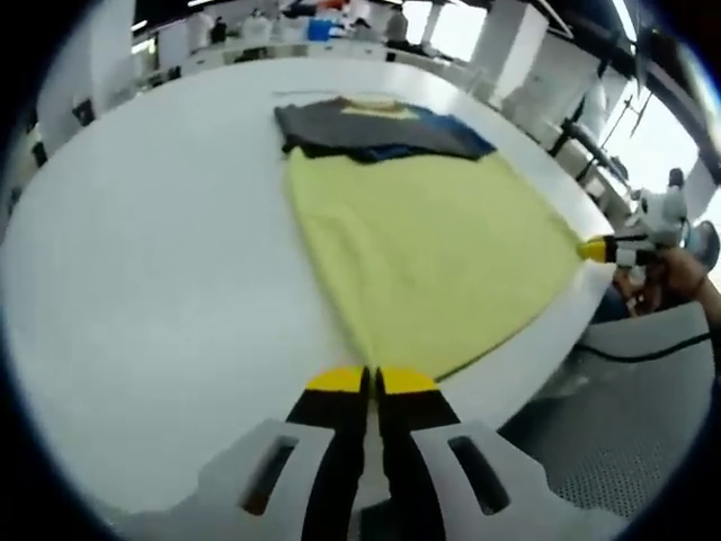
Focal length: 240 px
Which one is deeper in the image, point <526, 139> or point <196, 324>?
point <526, 139>
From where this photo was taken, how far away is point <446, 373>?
13.9 cm
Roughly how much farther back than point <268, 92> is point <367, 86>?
10.3 cm
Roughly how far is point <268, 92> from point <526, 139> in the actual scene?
71.2 cm
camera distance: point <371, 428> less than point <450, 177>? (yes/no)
yes
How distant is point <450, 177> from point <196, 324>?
29.4 cm
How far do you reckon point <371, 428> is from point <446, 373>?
6.0 cm
